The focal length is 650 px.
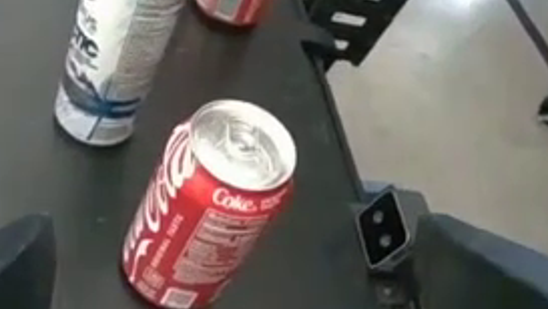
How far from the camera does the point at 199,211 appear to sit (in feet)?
1.013

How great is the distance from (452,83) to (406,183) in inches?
22.48

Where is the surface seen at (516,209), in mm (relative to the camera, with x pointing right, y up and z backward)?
(677, -154, -1951)

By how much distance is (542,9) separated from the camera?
9.452 ft

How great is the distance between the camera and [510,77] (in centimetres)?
240.8

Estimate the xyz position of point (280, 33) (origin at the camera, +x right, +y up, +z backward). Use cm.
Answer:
(0.4, 11.2, -60.1)

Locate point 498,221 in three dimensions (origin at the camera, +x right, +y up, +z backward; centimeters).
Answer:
(60.6, -18.3, -188.6)

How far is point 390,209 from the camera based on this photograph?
0.451 m

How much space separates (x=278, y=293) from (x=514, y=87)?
2148 mm

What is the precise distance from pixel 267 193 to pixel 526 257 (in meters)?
0.218

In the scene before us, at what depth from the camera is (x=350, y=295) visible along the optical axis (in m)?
0.444

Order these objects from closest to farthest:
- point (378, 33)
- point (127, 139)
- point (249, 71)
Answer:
point (127, 139)
point (249, 71)
point (378, 33)

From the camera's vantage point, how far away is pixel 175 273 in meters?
0.348

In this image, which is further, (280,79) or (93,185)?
(280,79)

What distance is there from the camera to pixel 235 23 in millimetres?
569

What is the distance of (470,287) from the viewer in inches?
3.71

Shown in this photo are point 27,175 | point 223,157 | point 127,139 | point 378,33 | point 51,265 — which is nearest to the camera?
point 51,265

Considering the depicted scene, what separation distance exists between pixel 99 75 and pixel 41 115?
81mm

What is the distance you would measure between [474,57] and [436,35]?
0.507ft

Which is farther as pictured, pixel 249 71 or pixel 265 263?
pixel 249 71

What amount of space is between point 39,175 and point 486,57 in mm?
2258

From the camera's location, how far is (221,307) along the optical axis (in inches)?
15.70

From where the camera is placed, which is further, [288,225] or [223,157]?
[288,225]
